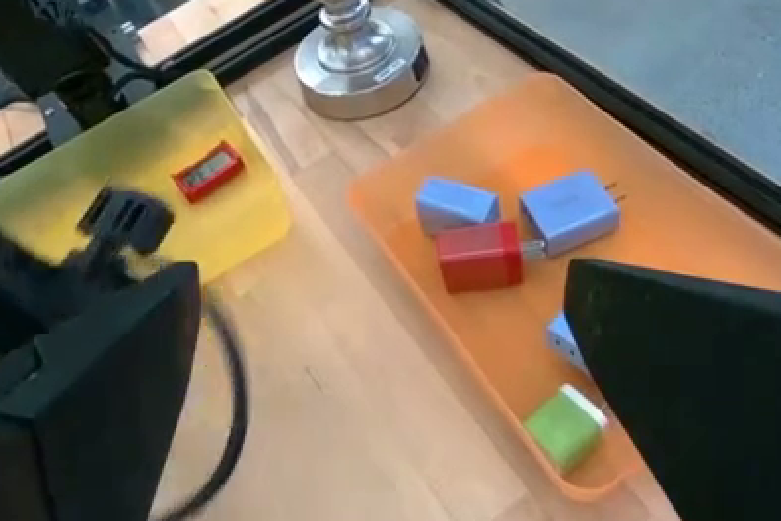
If the gripper moves 10 centimetres straight forward, do its fingertips overshoot the position level with the red block seen at column 480, row 255?
=> no
in this photo, which way does the red block seen at column 480, row 255 have to slide to end up at the orange tray seen at column 669, row 229: right or left?
=> right
